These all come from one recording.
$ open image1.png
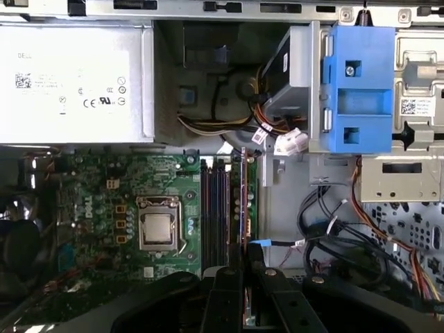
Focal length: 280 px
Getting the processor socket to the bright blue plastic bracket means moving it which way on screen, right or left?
right
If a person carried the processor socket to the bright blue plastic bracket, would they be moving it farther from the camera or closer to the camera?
closer
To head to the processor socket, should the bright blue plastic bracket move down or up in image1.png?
down
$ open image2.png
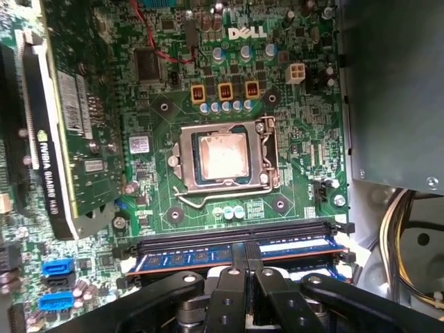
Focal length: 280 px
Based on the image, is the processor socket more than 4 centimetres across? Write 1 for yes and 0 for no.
1
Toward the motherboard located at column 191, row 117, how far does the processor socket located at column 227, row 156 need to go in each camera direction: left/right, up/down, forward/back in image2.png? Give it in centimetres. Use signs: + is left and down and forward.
+2.4, -2.7, +0.0
